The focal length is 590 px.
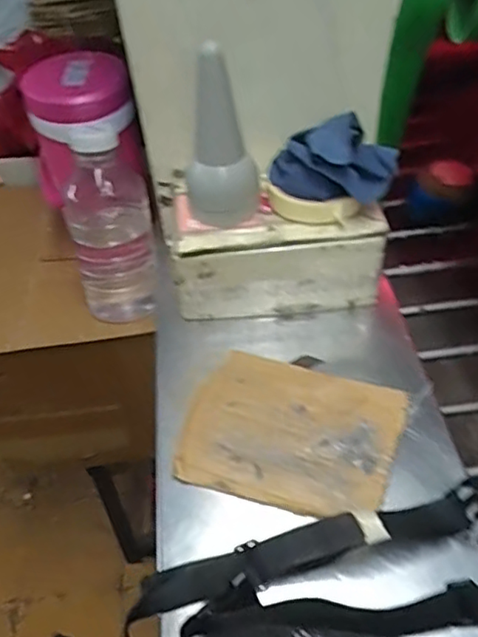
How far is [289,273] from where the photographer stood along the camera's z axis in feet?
1.798

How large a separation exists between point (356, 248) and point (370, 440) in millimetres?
173

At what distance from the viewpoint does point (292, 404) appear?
1.626 ft

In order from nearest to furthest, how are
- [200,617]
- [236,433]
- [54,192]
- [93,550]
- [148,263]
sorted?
1. [200,617]
2. [236,433]
3. [148,263]
4. [54,192]
5. [93,550]

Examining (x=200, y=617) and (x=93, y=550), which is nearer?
(x=200, y=617)

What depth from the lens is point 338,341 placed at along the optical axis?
1.895 feet

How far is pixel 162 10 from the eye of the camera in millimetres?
484

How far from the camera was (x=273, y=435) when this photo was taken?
476mm

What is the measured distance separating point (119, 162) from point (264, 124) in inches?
6.55

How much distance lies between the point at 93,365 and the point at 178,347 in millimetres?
198

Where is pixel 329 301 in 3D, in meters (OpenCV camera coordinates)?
(0.089, -0.017, 0.574)

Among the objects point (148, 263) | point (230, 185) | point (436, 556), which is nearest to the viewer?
point (436, 556)

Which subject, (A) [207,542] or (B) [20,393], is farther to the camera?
(B) [20,393]

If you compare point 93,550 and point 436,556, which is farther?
point 93,550

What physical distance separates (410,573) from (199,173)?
1.206 feet

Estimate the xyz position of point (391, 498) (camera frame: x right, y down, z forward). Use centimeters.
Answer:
(11.4, 13.5, 44.1)

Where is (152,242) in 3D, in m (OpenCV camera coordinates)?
(-0.098, -0.086, 0.670)

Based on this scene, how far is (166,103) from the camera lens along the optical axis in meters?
0.553

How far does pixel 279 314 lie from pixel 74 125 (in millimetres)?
303

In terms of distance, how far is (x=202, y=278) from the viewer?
543 mm

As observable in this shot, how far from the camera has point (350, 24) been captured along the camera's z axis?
534mm

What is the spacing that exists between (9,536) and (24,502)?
2.97 inches

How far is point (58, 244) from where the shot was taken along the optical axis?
2.739 feet
